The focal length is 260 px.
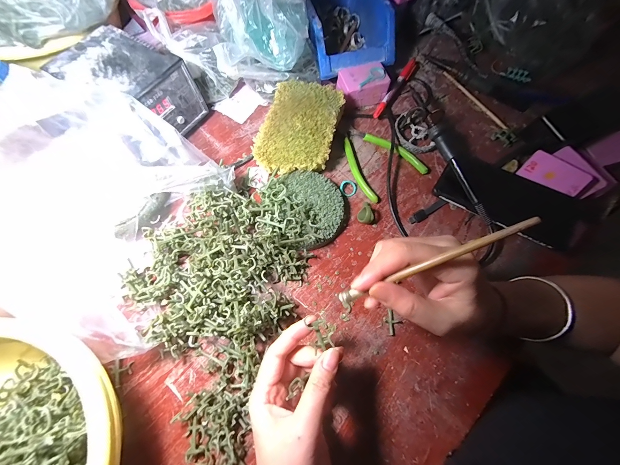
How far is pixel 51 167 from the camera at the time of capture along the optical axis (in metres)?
0.27

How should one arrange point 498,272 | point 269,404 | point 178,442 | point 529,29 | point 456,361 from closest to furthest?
1. point 269,404
2. point 178,442
3. point 456,361
4. point 498,272
5. point 529,29

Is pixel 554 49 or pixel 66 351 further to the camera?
pixel 554 49

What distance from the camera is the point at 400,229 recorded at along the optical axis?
34.2cm

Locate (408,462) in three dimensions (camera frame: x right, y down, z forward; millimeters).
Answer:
(98, 229, 260)

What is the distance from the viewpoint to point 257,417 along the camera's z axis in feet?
0.70

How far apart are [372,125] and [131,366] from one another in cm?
44.0

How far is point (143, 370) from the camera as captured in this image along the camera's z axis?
28.0 cm

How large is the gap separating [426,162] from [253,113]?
0.27 meters

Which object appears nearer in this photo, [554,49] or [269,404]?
[269,404]

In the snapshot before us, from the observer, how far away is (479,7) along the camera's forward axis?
17.03 inches

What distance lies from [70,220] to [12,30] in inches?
9.51

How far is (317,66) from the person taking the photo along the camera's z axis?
38.8cm

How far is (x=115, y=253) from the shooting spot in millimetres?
301

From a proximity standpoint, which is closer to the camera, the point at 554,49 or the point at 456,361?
the point at 456,361

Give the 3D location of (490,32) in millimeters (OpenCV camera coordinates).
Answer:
(300, -332, 432)

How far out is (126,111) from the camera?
0.28 metres

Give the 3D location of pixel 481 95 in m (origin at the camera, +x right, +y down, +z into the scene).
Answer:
(0.283, -0.226, 0.430)

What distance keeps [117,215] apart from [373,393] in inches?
13.68

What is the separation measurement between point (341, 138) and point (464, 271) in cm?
26.2

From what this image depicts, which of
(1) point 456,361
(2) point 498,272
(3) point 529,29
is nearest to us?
(1) point 456,361

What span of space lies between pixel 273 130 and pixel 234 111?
0.10 meters

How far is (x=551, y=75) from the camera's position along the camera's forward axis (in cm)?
44.0
